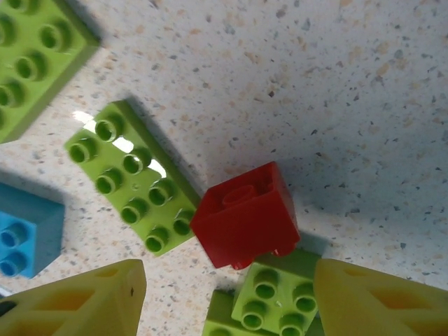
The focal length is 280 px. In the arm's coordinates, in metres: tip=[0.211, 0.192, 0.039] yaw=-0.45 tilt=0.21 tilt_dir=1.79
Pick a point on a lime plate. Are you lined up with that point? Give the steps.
Lime plate: at (133, 185)
Going straight down, the gripper lands at: (229, 271)
Gap right in the image ≈ -0.042 m
Gap up in the image ≈ 0.022 m
Image right, in the arm's axes = (cos(yaw), sin(yaw)) = (cos(-0.45), sin(-0.45)) = (0.900, -0.435)
Image up, in the arm's axes = (-sin(yaw), cos(yaw)) = (0.435, 0.900)
Move = gap right · image right + gap up · image up = -0.042 · (0.900, -0.435) + 0.022 · (0.435, 0.900) = (-0.028, 0.038) m
New position = tip + move = (0.211, 0.192) + (-0.028, 0.038) = (0.183, 0.230) m
Length of the move = √((-0.028)² + 0.038²) = 0.047 m
Lined up (within 0.02 m)? 0.047 ≥ 0.02, so no
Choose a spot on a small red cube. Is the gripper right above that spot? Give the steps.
Small red cube: at (245, 215)
Going straight down, the gripper lands at: (229, 271)
Gap right in the image ≈ 0.006 m
Gap up in the image ≈ 0.022 m
Image right, in the arm's axes = (cos(yaw), sin(yaw)) = (cos(-0.45), sin(-0.45)) = (0.900, -0.435)
Image up, in the arm's axes = (-sin(yaw), cos(yaw)) = (0.435, 0.900)
Move = gap right · image right + gap up · image up = 0.006 · (0.900, -0.435) + 0.022 · (0.435, 0.900) = (0.015, 0.017) m
New position = tip + move = (0.211, 0.192) + (0.015, 0.017) = (0.226, 0.209) m
Length of the move = √(0.015² + 0.017²) = 0.023 m
Lined up (within 0.02 m)? 0.023 ≥ 0.02, so no
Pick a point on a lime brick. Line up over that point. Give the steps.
Lime brick: at (273, 297)
Going straight down, the gripper lands at: (229, 271)
Gap right in the image ≈ 0.016 m
Gap up in the image ≈ -0.018 m
Image right, in the arm's axes = (cos(yaw), sin(yaw)) = (cos(-0.45), sin(-0.45)) = (0.900, -0.435)
Image up, in the arm's axes = (-sin(yaw), cos(yaw)) = (0.435, 0.900)
Move = gap right · image right + gap up · image up = 0.016 · (0.900, -0.435) + (-0.018) · (0.435, 0.900) = (0.007, -0.023) m
New position = tip + move = (0.211, 0.192) + (0.007, -0.023) = (0.218, 0.169) m
Length of the move = √(0.007² + (-0.023)²) = 0.024 m
Lined up already (within 0.02 m)? 0.024 ≥ 0.02, so no
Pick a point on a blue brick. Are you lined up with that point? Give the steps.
Blue brick: at (21, 231)
Going straight down, the gripper lands at: (229, 271)
Gap right in the image ≈ -0.092 m
Gap up in the image ≈ 0.002 m
Image right, in the arm's axes = (cos(yaw), sin(yaw)) = (cos(-0.45), sin(-0.45)) = (0.900, -0.435)
Image up, in the arm's axes = (-sin(yaw), cos(yaw)) = (0.435, 0.900)
Move = gap right · image right + gap up · image up = -0.092 · (0.900, -0.435) + 0.002 · (0.435, 0.900) = (-0.082, 0.042) m
New position = tip + move = (0.211, 0.192) + (-0.082, 0.042) = (0.129, 0.234) m
Length of the move = √((-0.082)² + 0.042²) = 0.092 m
Lined up (within 0.02 m)? 0.092 ≥ 0.02, so no
